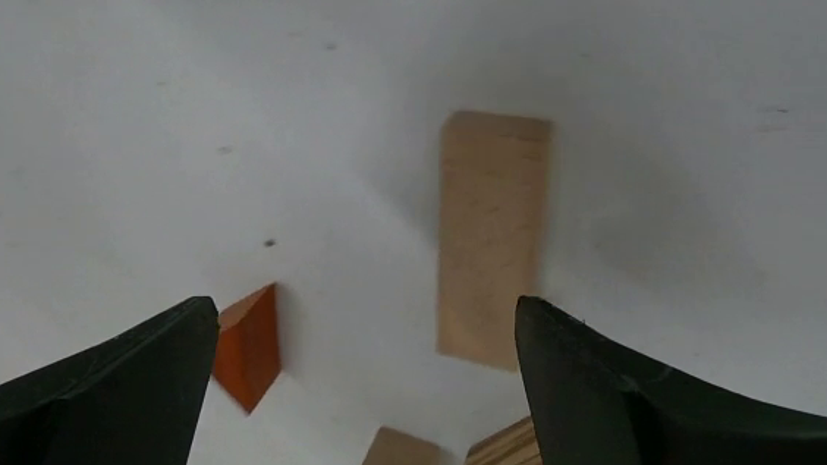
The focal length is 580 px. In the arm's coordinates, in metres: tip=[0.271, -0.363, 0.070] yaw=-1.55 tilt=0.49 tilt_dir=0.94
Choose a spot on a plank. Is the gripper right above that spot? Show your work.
Plank: pixel (494, 156)
Where the gripper would land: (432, 207)
Error right in the image ≈ 0.022 m
Error up in the image ≈ 0.028 m
Image right, in the arm's axes = (cos(yaw), sin(yaw)) = (cos(-1.55), sin(-1.55)) = (0.021, -1.000)
Image up, in the arm's axes = (-sin(yaw), cos(yaw)) = (1.000, 0.021)
Move = error right × image right + error up × image up = 0.022 × (0.021, -1.000) + 0.028 × (1.000, 0.021) = (0.028, -0.021) m
Goal = tip + move = (0.271, -0.363) + (0.028, -0.021) = (0.299, -0.384) m
Length of the move = √(0.028² + (-0.021)²) = 0.035 m
Lined up (within 0.02 m)? 0.035 ≥ 0.02, so no
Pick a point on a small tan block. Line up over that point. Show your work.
Small tan block: pixel (401, 464)
Where the gripper would land: (432, 207)
Error right in the image ≈ -0.006 m
Error up in the image ≈ -0.128 m
Image right, in the arm's axes = (cos(yaw), sin(yaw)) = (cos(-1.55), sin(-1.55)) = (0.021, -1.000)
Image up, in the arm's axes = (-sin(yaw), cos(yaw)) = (1.000, 0.021)
Move = error right × image right + error up × image up = -0.006 × (0.021, -1.000) + (-0.128) × (1.000, 0.021) = (-0.128, 0.003) m
Goal = tip + move = (0.271, -0.363) + (-0.128, 0.003) = (0.143, -0.360) m
Length of the move = √((-0.128)² + 0.003²) = 0.128 m
Lined up before moving (within 0.02 m)? 0.128 ≥ 0.02, so no
